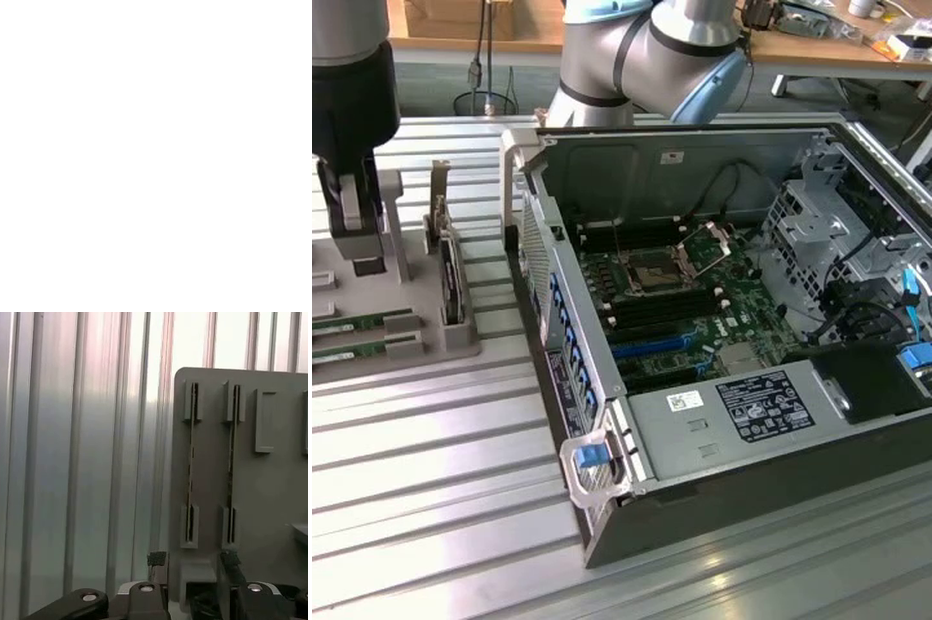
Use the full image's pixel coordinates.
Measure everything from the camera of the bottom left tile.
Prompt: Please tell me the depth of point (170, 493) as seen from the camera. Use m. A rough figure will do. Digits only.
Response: 0.31

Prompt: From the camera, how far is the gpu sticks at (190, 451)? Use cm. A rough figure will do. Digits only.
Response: 30

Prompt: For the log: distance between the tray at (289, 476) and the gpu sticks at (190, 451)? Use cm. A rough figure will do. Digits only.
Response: 10

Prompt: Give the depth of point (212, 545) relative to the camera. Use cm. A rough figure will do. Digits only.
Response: 31

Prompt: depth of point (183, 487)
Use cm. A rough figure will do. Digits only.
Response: 30

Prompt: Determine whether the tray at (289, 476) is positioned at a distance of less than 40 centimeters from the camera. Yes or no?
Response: Yes.

